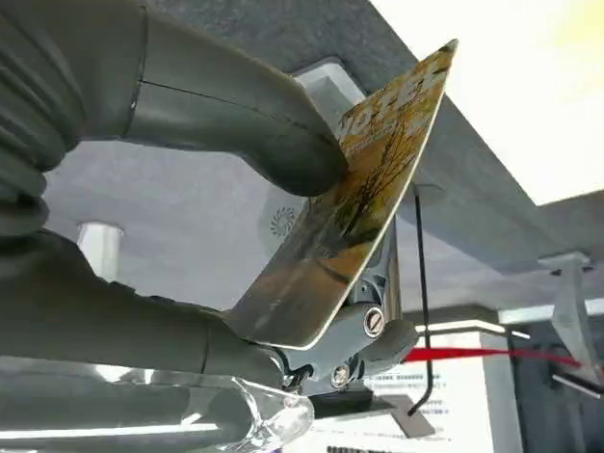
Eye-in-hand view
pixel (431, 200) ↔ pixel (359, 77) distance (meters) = 1.12
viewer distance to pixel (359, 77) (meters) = 1.40
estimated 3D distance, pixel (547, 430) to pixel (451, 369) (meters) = 1.62
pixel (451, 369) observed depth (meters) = 4.91
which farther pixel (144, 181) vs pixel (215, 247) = pixel (215, 247)
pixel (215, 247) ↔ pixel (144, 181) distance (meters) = 0.97
